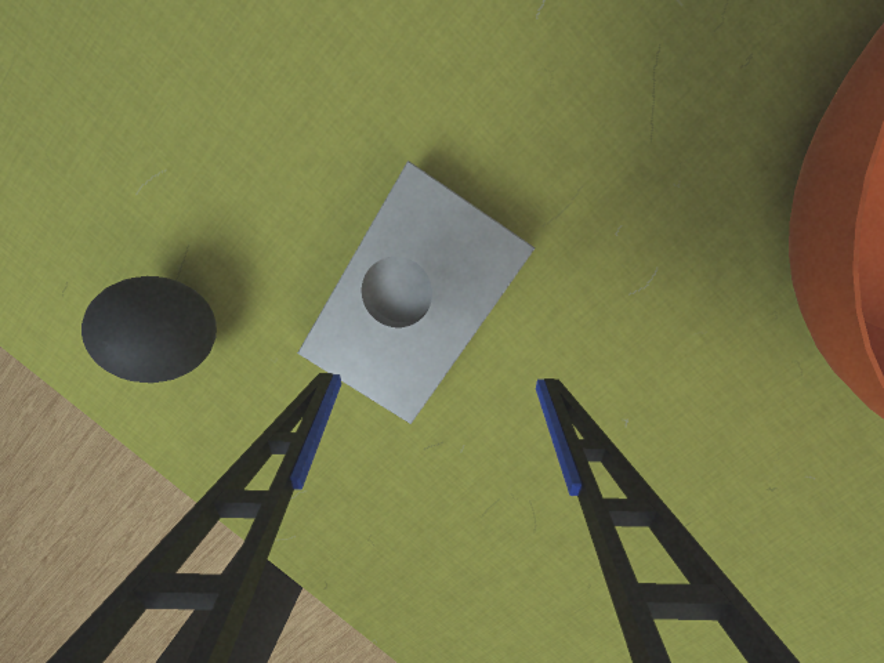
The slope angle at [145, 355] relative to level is 35 deg.
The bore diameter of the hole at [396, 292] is 28 mm.
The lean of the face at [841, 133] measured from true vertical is 10 deg.
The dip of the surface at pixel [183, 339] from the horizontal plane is 64 deg.
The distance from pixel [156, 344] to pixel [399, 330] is 87 mm.
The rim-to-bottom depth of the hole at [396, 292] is 10 mm.
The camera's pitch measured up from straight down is 15 deg.
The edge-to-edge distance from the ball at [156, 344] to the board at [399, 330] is 36 mm.
